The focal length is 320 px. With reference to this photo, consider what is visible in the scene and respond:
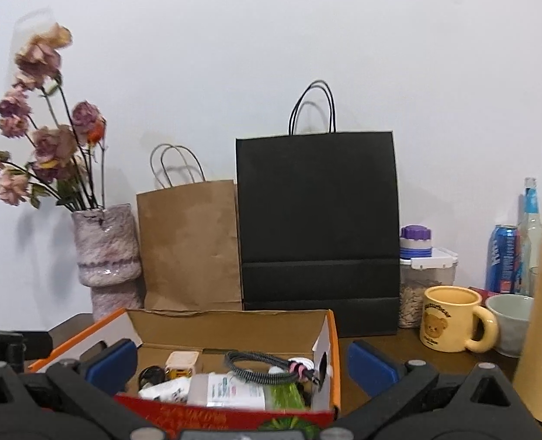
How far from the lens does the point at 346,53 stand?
57.8 centimetres

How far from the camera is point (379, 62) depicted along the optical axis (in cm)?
57.2

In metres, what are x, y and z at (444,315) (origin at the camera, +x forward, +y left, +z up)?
(0.404, -0.255, -0.128)

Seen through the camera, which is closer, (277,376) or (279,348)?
(277,376)

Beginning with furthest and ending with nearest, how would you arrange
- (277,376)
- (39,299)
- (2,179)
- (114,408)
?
(39,299) → (2,179) → (277,376) → (114,408)

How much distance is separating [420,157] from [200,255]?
18.22 inches

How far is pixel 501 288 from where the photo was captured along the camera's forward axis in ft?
1.72

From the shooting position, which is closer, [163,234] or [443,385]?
[443,385]

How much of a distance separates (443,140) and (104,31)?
2.658 feet

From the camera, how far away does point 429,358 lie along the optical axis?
0.39m

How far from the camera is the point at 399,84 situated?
573mm

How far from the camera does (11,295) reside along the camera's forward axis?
2.369ft

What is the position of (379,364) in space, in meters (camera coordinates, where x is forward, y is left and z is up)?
(0.101, -0.040, -0.050)

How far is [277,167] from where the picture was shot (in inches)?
19.86

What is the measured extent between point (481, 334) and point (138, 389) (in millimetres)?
505

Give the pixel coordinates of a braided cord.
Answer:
[264,363]

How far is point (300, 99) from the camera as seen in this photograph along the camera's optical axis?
586 mm

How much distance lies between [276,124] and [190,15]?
1.099ft
